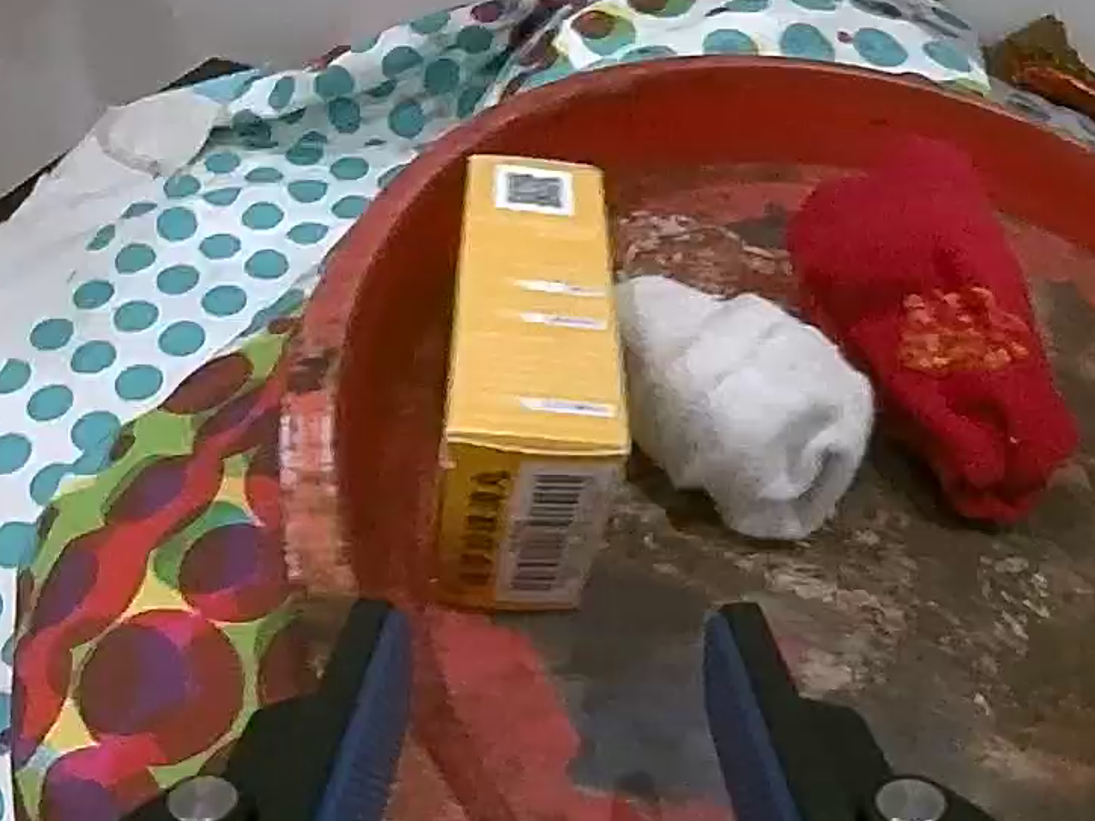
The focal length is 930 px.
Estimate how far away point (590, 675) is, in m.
0.176
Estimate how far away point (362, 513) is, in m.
0.169
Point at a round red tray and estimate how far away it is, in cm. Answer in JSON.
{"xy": [1042, 664], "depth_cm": 18.5}
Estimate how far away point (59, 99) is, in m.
0.779
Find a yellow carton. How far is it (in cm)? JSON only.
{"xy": [539, 398], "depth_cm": 15.7}
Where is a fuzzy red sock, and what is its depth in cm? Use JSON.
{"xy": [900, 254], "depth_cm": 22.2}
